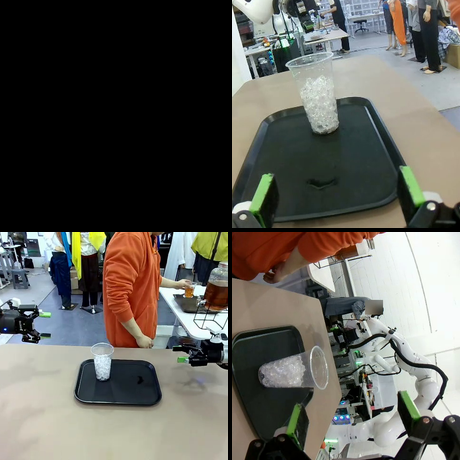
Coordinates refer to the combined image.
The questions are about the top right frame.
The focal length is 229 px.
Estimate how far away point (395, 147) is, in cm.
32.8
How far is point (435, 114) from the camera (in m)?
0.40
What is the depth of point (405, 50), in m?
4.05
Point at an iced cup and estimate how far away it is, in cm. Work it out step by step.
Pixel: (318, 95)
Opposite edges: (309, 55), (316, 133)
Apparent size = √((316 − 309)² + (133 − 55)²) = 78 px
Actual size ≈ 14.7 cm
Distance from the camera = focal length × actual size / apparent size = 229 × 14.7 / 78 = 43.2 cm
